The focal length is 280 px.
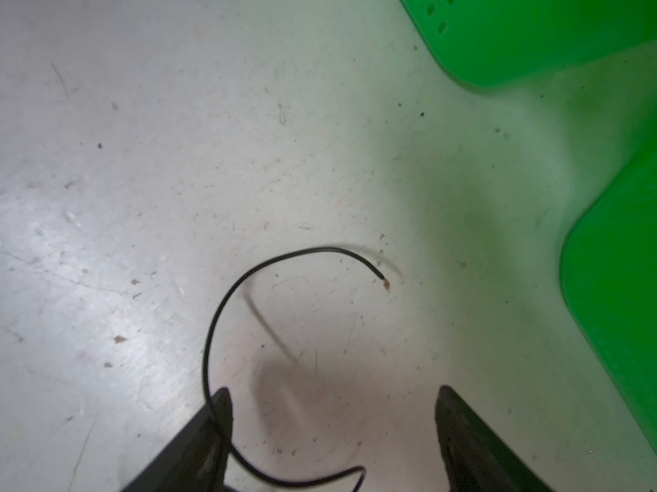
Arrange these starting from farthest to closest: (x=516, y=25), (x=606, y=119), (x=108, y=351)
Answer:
(x=606, y=119)
(x=108, y=351)
(x=516, y=25)

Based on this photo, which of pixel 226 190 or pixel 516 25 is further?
pixel 226 190

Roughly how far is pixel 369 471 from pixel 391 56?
0.173 m

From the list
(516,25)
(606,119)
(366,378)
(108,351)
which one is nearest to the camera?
(516,25)

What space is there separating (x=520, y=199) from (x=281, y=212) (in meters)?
0.117

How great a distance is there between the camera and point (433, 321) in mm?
129

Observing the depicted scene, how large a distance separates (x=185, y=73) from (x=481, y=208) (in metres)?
0.137

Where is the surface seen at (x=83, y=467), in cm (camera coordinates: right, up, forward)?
(-9.0, -7.6, 10.2)

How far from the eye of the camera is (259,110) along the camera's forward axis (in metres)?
0.109

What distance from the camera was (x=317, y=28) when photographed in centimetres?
11.2

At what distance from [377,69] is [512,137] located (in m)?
0.073

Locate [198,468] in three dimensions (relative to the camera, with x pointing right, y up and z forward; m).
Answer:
(-0.034, -0.054, 0.072)

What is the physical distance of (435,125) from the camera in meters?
0.125

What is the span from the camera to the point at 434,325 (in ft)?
0.423

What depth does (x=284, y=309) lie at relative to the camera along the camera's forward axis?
0.114 meters

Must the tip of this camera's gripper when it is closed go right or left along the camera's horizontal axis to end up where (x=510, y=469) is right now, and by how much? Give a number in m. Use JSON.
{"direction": "right", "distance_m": 0.040}

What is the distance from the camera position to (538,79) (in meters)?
0.135

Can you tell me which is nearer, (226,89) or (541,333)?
(226,89)

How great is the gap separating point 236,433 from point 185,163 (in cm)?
10.2

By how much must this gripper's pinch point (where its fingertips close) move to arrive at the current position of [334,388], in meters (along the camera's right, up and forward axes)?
(0.003, -0.008, 0.026)

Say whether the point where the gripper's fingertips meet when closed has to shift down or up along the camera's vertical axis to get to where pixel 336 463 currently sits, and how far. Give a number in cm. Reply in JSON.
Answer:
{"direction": "down", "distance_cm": 3.9}

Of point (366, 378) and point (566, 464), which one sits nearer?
point (366, 378)

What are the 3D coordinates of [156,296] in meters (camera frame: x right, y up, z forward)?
(-0.065, -0.018, 0.104)

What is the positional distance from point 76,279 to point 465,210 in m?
0.160

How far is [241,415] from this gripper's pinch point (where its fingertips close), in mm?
42

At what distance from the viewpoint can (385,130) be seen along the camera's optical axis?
4.73 inches

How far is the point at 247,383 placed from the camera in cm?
11.2
